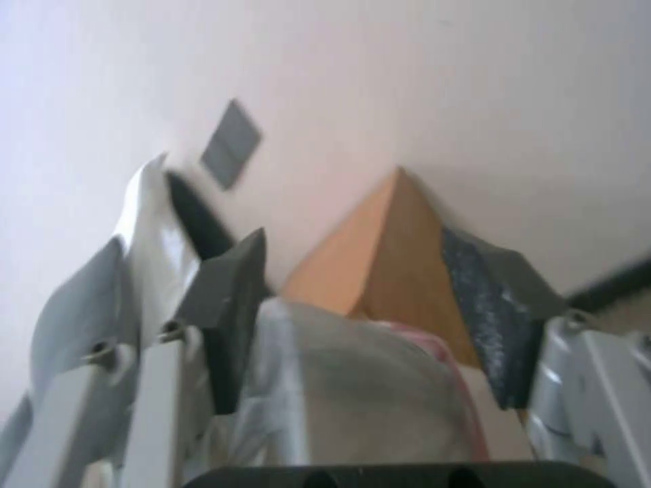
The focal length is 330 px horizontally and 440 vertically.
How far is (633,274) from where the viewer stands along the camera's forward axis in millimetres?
626

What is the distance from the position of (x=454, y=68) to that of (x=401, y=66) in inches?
3.65

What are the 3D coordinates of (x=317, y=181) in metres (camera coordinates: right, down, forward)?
(-0.018, -0.112, 0.766)

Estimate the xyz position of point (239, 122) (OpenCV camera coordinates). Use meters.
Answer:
(-0.200, -0.215, 0.761)

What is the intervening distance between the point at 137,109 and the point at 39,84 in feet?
0.896

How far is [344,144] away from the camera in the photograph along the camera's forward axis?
707mm

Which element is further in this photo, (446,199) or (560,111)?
(446,199)

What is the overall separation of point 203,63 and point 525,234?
28.92 inches

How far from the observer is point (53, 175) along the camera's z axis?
37.85 inches

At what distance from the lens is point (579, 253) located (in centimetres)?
64.1

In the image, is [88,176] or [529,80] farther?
[88,176]

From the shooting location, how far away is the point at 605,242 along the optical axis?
2.027 feet

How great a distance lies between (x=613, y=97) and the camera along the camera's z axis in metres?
0.520

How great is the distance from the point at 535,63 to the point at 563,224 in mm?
245

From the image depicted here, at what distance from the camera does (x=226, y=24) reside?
0.665 m

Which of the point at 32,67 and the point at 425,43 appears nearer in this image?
the point at 425,43

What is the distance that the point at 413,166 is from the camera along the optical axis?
0.676 metres

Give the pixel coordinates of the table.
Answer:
(386, 250)
